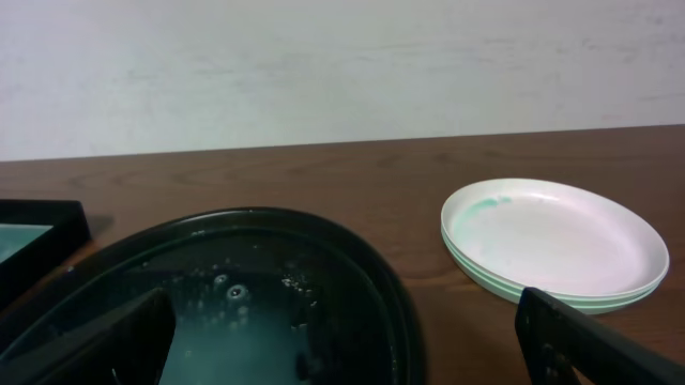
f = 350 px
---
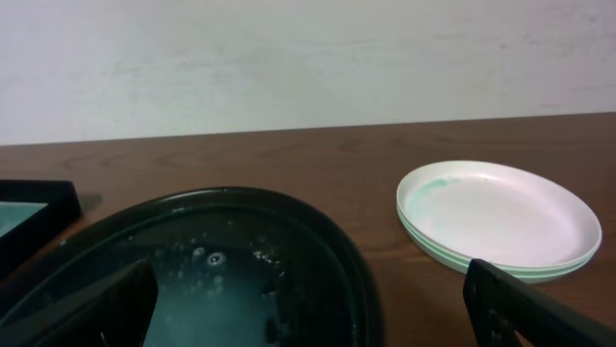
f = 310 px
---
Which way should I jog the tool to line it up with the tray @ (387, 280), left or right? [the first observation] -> Right.
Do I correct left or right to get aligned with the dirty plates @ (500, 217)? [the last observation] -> Right.
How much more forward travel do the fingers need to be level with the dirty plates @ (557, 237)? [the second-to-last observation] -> Approx. 22.2 centimeters.
